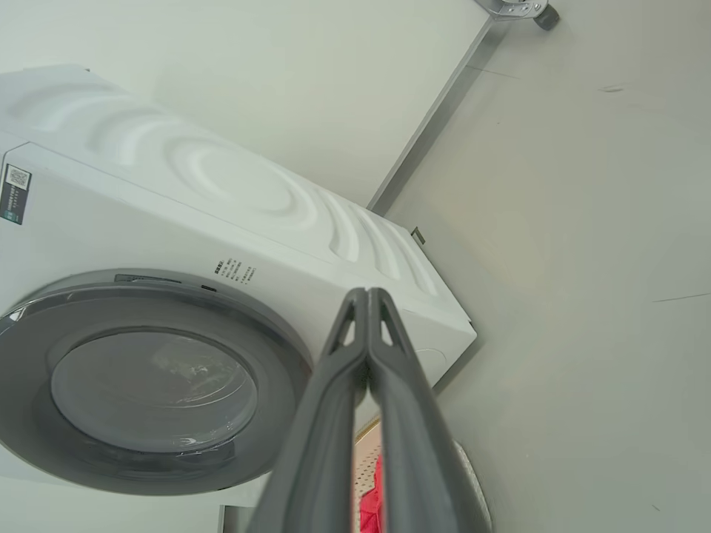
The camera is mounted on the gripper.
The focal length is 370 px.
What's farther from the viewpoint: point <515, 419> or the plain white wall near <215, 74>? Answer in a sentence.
The plain white wall near <215, 74> is farther.

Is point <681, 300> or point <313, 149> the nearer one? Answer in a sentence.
Point <681, 300> is closer.

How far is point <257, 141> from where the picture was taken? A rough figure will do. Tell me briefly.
Around 1.00 m.

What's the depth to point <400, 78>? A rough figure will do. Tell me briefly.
0.99 m.

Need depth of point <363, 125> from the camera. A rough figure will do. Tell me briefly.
About 1.03 m from the camera.

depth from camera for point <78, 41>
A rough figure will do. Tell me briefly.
Looks like 0.81 m.

